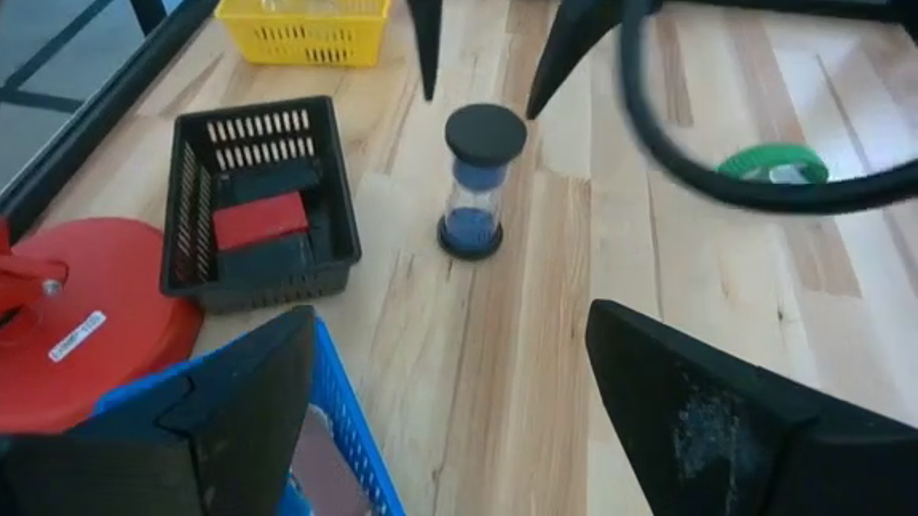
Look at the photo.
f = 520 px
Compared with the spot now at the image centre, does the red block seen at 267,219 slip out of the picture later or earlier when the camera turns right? Earlier
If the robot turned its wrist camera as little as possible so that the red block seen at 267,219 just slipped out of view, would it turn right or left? Right
